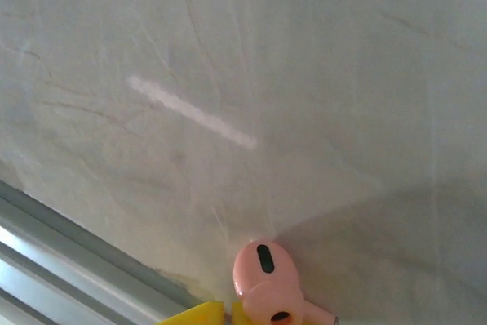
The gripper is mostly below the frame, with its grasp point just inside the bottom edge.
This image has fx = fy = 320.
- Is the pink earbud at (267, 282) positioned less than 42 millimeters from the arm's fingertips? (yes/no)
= yes
